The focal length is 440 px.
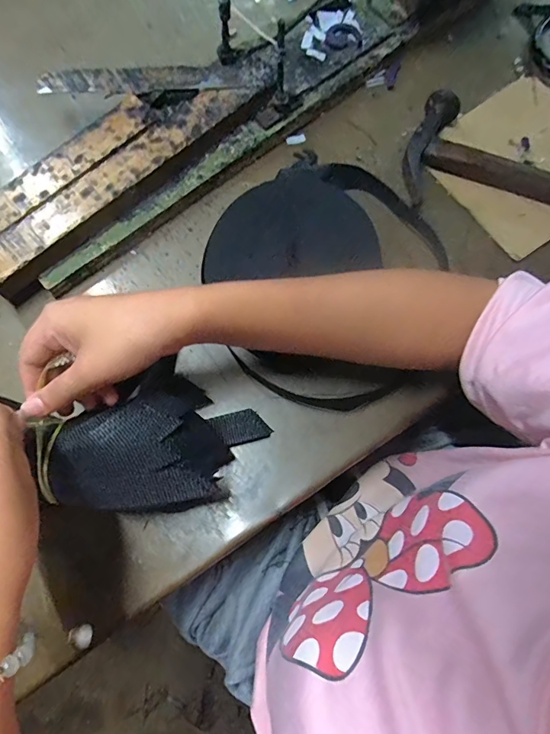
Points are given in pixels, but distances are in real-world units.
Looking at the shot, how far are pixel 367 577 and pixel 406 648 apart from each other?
80mm

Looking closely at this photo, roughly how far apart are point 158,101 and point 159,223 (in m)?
0.114

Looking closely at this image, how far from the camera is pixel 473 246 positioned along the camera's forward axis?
0.445 metres

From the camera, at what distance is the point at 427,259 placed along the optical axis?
0.444 metres

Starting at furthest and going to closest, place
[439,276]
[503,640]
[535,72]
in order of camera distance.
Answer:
[535,72] → [439,276] → [503,640]

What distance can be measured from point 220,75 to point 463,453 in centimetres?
41.0

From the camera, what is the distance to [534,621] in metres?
0.183

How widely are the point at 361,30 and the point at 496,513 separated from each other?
50.1 centimetres

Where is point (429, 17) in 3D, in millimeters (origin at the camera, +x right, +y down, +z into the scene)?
(159, -363, 500)

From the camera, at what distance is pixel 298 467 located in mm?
377

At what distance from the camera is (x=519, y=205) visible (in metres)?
0.450

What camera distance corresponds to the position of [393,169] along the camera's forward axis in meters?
0.463

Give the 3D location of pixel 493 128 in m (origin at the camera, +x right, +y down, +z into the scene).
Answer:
(0.220, -0.240, 0.480)

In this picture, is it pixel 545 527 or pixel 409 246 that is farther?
pixel 409 246

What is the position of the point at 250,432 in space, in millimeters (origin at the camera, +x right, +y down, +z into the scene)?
(-22, 58, 375)

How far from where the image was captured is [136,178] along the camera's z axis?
40.3 cm

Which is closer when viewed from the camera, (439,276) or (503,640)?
(503,640)

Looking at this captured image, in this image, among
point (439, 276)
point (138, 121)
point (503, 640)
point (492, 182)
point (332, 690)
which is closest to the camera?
point (503, 640)

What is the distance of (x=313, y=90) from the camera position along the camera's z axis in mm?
467

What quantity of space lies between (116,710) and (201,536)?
0.920 meters

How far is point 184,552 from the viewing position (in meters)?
0.343

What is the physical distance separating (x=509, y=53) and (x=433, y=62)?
87 mm
